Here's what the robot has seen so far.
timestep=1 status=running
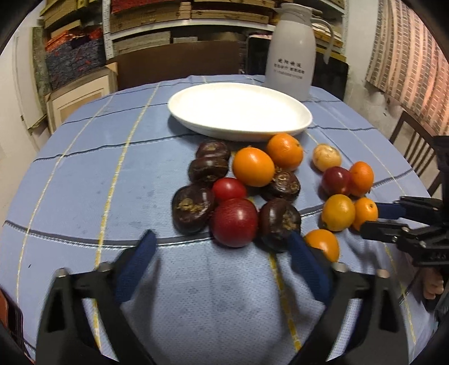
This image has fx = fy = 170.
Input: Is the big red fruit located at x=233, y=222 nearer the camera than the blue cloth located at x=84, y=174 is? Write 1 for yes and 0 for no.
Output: 1
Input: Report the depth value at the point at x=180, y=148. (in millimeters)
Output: Seen from the camera, the point at x=180, y=148 lies at a depth of 230mm.
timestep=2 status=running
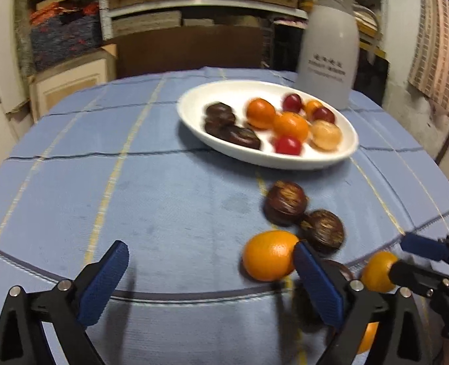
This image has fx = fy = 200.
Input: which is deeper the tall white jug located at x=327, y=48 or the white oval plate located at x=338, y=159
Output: Of the two, the tall white jug located at x=327, y=48 and the white oval plate located at x=338, y=159, the farther is the tall white jug.
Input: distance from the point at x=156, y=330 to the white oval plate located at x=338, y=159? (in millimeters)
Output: The 3D distance between the point at x=156, y=330 and the white oval plate located at x=338, y=159 comes to 219mm.
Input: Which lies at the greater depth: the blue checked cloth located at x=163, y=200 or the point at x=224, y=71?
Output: Comparing how far the blue checked cloth located at x=163, y=200 and the point at x=224, y=71 are from the camera, the farther is the point at x=224, y=71.
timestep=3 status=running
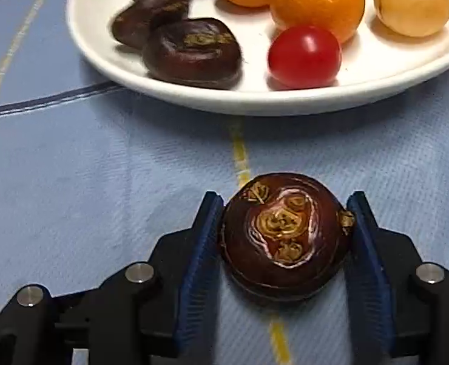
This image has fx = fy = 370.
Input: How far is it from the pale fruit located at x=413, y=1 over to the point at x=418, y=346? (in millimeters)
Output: Going straight from the pale fruit located at x=413, y=1 to the point at x=418, y=346 covers 157mm.
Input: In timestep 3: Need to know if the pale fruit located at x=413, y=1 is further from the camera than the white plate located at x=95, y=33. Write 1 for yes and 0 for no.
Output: 0
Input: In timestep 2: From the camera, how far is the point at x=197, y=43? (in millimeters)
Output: The estimated depth of the point at x=197, y=43 from the camera is 904mm.
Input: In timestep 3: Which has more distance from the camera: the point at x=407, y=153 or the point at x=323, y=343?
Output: Checking the point at x=323, y=343 against the point at x=407, y=153, the farther from the camera turns out to be the point at x=407, y=153.
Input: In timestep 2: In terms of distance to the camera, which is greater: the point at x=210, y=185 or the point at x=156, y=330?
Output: Comparing how far the point at x=210, y=185 and the point at x=156, y=330 are from the camera, the farther is the point at x=210, y=185.
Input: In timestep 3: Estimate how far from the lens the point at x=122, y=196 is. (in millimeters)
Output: The point at x=122, y=196 lies at roughly 157mm from the camera.
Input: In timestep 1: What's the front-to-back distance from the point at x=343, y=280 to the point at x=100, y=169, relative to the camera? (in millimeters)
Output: Along the viewing axis, the point at x=100, y=169 lies beyond the point at x=343, y=280 by 147mm.
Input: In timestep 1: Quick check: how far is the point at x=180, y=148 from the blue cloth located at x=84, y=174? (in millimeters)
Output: distance from the point at x=180, y=148 to the blue cloth located at x=84, y=174 is roughly 153mm
